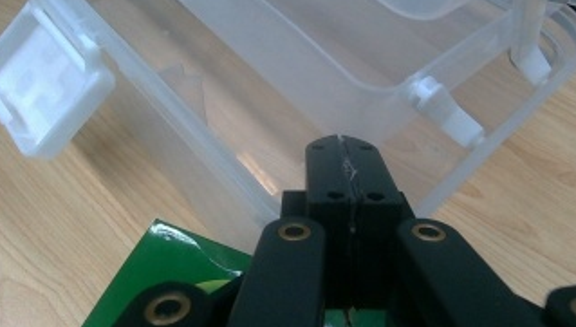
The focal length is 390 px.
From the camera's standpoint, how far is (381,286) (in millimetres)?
82

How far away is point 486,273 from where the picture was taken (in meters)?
0.062

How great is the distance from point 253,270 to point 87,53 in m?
0.122

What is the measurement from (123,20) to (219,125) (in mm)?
135

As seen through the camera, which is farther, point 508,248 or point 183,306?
point 508,248

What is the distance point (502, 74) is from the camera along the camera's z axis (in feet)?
1.010

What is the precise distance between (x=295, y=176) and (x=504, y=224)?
0.129 m

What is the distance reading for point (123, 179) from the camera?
23.1 centimetres

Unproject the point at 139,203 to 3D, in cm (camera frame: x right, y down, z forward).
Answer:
(-8.3, 2.2, 22.3)

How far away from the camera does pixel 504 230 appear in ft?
0.751

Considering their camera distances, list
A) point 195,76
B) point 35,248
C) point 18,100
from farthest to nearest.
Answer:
point 195,76, point 35,248, point 18,100

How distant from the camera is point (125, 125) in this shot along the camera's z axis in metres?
0.253

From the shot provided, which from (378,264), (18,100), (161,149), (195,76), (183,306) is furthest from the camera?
(195,76)

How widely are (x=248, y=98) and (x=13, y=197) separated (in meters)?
0.150

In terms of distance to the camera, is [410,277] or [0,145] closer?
[410,277]

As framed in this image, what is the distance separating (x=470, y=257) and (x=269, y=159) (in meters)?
0.186

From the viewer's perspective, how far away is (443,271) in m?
0.063

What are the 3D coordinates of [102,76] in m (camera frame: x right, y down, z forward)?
(-0.077, -0.036, 0.162)

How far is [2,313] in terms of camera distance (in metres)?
0.185

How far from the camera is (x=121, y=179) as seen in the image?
9.08 inches

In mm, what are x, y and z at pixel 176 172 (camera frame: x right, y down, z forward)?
(-65, 5, 231)

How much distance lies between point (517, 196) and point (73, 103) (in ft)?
0.830

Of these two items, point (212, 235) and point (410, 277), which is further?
point (212, 235)
